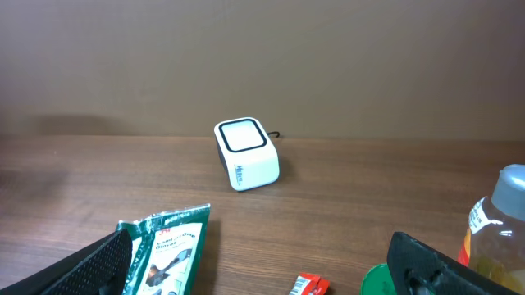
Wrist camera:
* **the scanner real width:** 0.093 m
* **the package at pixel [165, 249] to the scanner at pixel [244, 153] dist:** 0.192 m
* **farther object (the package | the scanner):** the scanner
